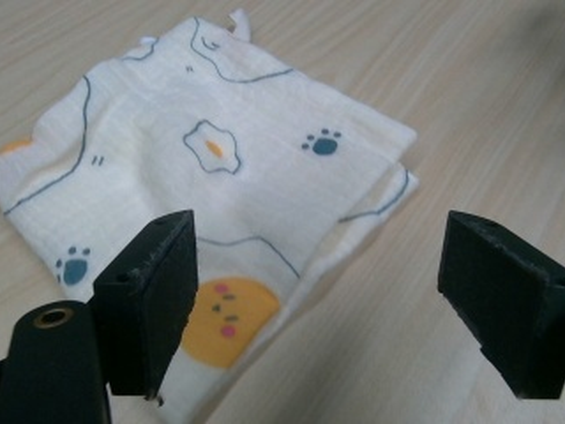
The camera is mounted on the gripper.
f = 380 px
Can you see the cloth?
yes

